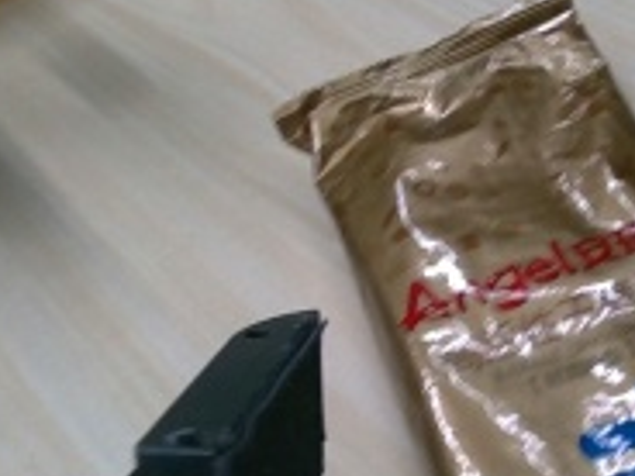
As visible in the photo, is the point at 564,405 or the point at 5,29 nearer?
the point at 564,405

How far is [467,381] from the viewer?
16.3 centimetres

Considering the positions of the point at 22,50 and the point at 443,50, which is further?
the point at 22,50

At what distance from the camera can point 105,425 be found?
0.706ft

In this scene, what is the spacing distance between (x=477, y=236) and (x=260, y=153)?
0.326ft

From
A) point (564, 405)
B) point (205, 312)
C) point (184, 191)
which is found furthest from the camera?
point (184, 191)

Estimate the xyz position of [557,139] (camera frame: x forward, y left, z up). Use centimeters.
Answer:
(19.6, -6.4, 2.7)

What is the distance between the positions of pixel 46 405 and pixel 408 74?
0.458 ft

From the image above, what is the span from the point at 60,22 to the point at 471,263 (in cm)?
23.5

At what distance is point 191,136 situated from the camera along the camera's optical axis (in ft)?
0.905

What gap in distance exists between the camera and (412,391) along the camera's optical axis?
17.0 cm

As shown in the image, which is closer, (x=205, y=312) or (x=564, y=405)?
(x=564, y=405)

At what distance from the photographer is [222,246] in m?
0.241

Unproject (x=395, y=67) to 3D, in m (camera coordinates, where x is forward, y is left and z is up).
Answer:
(0.225, -0.024, 0.050)

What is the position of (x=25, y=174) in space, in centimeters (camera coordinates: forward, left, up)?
(29.1, 10.0, 2.1)

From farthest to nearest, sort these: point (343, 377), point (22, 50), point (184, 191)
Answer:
point (22, 50), point (184, 191), point (343, 377)

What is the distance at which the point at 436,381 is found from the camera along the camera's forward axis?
166mm

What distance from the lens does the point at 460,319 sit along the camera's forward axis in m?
0.172

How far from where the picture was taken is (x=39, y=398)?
0.748 ft

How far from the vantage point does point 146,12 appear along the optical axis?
0.330m

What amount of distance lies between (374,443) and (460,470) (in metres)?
0.035

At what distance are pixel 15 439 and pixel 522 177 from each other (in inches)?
6.16

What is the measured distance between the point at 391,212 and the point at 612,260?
0.189 ft
